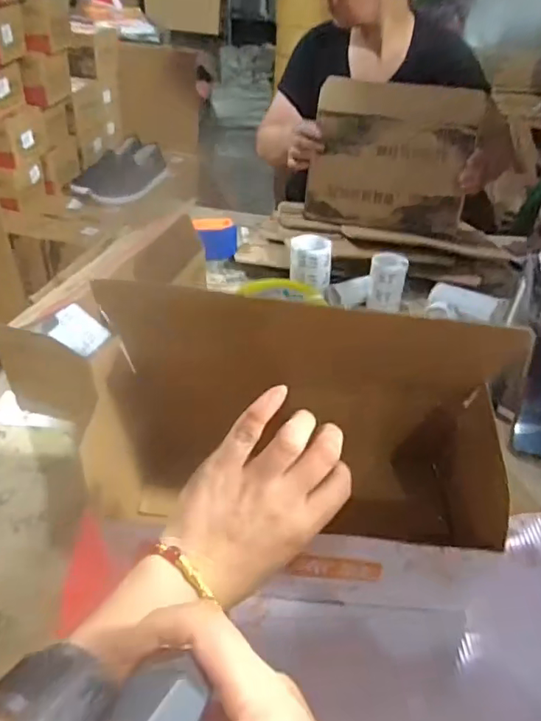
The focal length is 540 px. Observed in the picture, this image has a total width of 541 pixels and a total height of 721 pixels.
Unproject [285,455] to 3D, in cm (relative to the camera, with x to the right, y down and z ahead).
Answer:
(0.8, 5.3, 30.0)

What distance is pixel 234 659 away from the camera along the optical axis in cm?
21.1

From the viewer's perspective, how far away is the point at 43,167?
1.436 m

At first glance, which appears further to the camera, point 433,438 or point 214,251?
point 214,251

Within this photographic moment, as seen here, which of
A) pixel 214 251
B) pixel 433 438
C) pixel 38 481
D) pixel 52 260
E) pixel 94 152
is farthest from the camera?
pixel 94 152

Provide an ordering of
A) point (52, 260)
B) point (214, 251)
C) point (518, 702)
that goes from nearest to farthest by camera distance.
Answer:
point (518, 702)
point (214, 251)
point (52, 260)

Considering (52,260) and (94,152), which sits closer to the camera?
(52,260)

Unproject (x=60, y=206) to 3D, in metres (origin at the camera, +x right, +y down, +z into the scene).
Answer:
(-0.565, -0.416, 1.462)

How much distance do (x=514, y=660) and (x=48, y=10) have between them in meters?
1.523

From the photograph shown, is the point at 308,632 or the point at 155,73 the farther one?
the point at 155,73

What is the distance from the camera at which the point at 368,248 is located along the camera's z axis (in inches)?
41.10

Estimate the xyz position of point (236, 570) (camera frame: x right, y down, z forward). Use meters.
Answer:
(-0.019, 0.115, 0.296)

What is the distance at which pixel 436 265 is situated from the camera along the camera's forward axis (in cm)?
102.1

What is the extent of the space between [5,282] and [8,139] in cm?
50.5

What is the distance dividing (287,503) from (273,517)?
1.1 cm

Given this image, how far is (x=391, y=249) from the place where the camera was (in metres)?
1.033

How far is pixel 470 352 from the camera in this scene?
0.458 m

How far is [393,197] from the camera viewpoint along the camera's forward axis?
108.6 cm

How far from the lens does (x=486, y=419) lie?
1.303 feet

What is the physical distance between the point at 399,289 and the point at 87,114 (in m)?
1.164

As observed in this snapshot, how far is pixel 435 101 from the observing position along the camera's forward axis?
1.003 m

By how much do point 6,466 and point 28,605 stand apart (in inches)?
7.06

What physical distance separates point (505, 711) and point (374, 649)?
100mm
